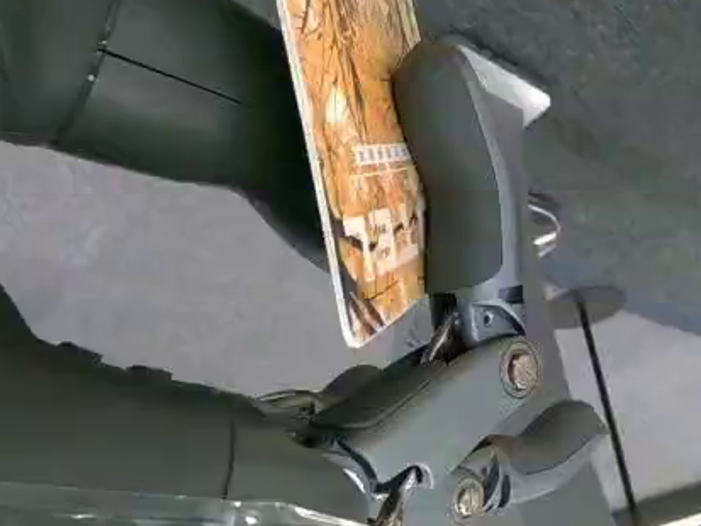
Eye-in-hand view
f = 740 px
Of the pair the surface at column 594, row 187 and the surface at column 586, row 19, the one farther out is the surface at column 594, row 187.
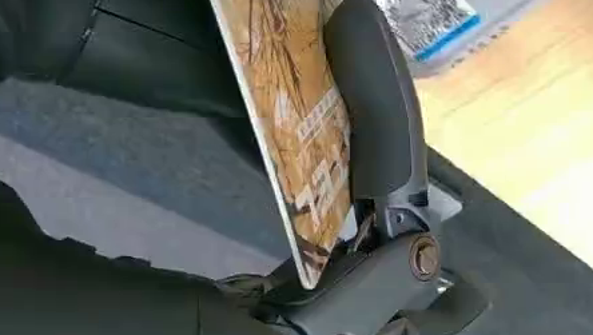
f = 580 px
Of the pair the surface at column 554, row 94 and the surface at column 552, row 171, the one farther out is the surface at column 552, row 171.
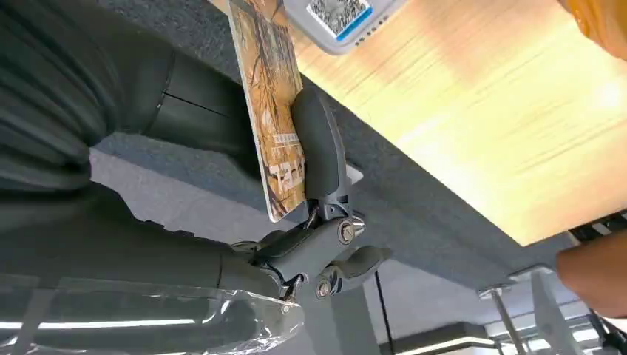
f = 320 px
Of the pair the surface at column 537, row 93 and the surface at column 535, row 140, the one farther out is the surface at column 535, row 140.
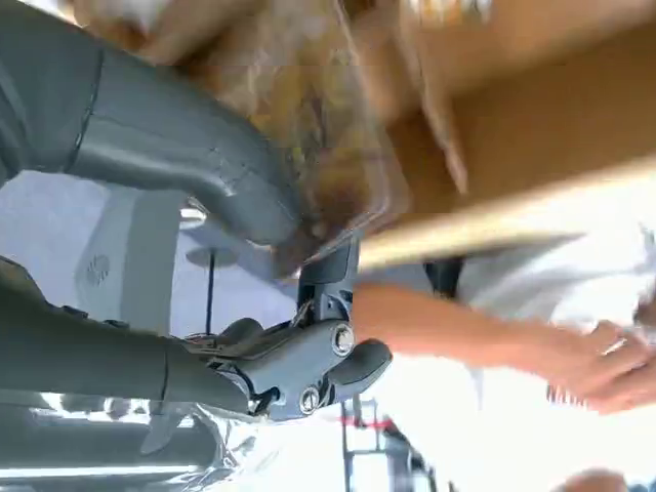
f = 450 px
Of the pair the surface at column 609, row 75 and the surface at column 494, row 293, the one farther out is the surface at column 494, row 293.
